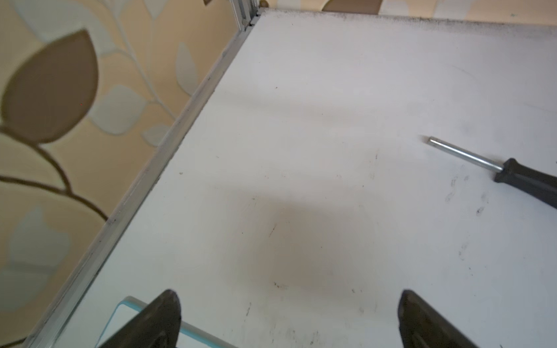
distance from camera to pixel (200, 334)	17.8 cm
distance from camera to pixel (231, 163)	25.3 cm
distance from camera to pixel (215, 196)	23.6 cm
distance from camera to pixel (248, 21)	43.5 cm
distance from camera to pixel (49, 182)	23.1 cm
